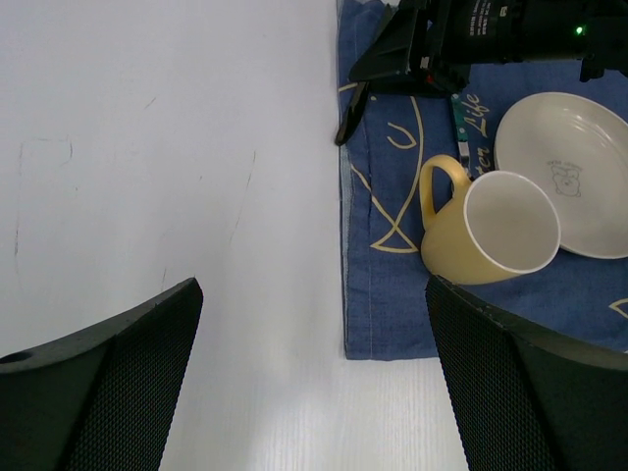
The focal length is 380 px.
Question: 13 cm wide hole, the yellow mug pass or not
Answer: yes

